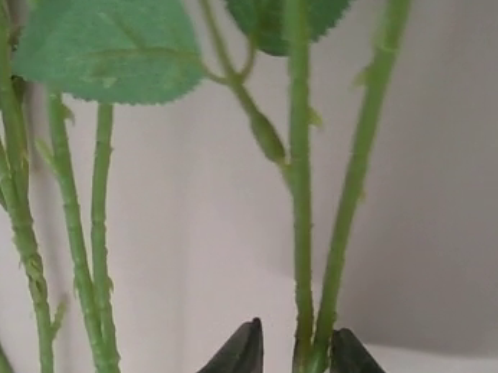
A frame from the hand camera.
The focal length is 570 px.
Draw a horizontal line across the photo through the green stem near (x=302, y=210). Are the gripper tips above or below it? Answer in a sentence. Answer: The gripper tips appear below the green stem near (x=302, y=210) in the photo.
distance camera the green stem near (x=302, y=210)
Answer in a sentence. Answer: Seen from the camera, the green stem near (x=302, y=210) lies at a depth of 148 mm.
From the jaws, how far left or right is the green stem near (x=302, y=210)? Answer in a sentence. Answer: The side-to-side move that centers the gripper on the green stem near (x=302, y=210) is 2 mm right.
